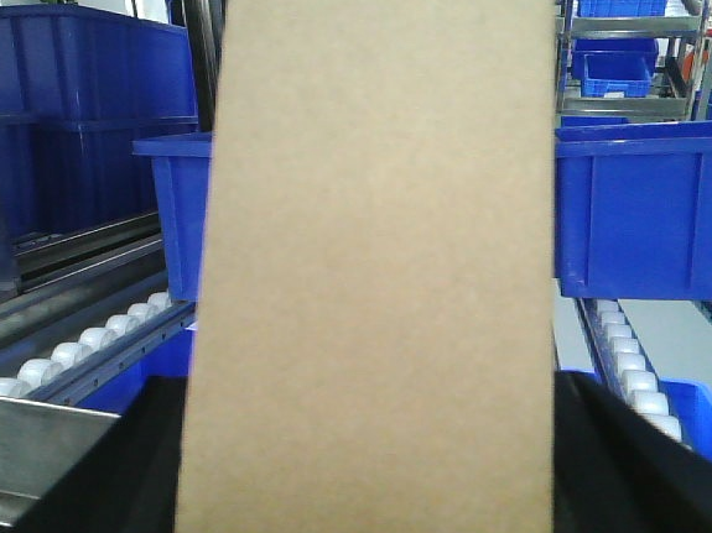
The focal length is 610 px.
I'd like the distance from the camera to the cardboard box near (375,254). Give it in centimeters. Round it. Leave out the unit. 8
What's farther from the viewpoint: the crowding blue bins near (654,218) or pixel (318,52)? crowding blue bins near (654,218)
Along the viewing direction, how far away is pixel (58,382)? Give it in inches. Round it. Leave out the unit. 20
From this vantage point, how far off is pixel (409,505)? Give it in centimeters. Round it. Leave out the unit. 8
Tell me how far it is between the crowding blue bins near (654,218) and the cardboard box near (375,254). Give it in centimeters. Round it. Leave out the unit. 62
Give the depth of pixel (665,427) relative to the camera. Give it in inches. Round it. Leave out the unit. 17
